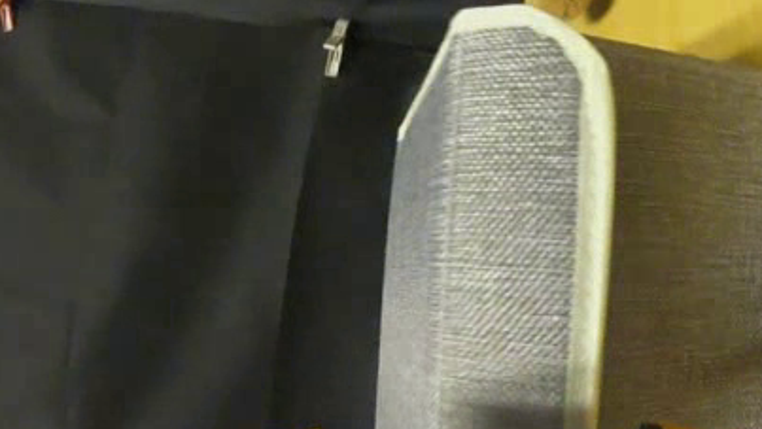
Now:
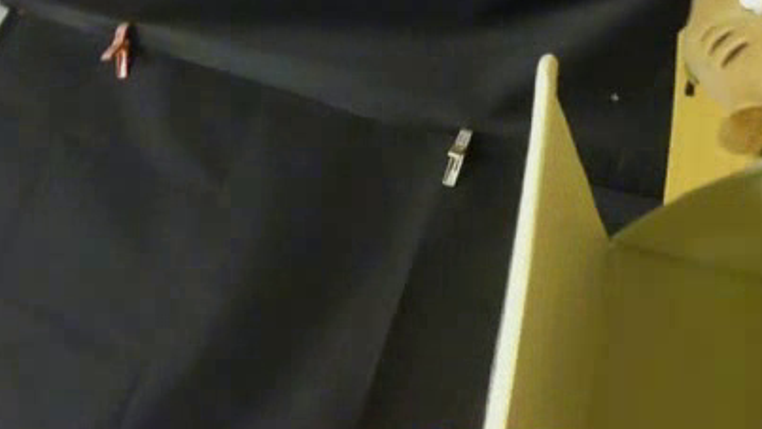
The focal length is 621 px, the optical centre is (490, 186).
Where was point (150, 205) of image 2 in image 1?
[54, 149]
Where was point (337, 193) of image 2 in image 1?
[223, 106]
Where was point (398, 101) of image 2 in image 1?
[271, 1]
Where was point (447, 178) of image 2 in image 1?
[329, 70]
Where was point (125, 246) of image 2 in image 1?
[40, 194]
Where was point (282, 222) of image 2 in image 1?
[176, 143]
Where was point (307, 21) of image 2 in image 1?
out of view
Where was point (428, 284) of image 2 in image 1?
[322, 182]
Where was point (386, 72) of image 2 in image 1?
out of view
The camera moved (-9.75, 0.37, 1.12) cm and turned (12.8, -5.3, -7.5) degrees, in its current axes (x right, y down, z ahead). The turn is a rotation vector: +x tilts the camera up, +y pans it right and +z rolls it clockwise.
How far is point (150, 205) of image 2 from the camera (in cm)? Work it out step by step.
Match in image 1: (54, 149)
Lens distortion: too large to triangulate
Estimated depth ≈ 102.9 cm
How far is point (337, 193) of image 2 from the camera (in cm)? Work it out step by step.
Match in image 1: (223, 106)
Lens distortion: too large to triangulate
Estimated depth ≈ 107.2 cm
